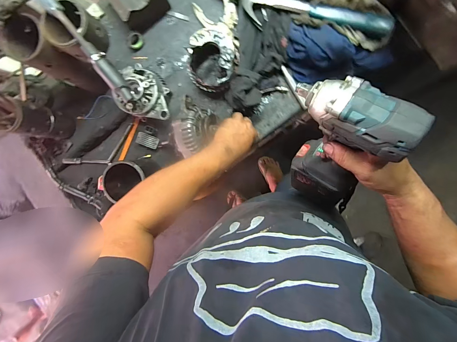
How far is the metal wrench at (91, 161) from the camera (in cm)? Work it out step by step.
Edge pixels: (62, 162), (133, 124)
Actual size parallel to the image plane ~ 23.1 cm
Size in the image = sqrt((133 - 62)**2 + (162 - 124)**2) = 81 px
Focal length ~ 240 px
Depth = focal length * actual size / size in the image = 240 * 23.1 / 81 = 68.4 cm
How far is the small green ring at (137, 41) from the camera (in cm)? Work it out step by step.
Edge pixels: (136, 32), (136, 50)
Actual size parallel to the image plane ~ 5.0 cm
Size in the image = 50 - 32 = 18 px
Depth = focal length * actual size / size in the image = 240 * 5.0 / 18 = 66.7 cm
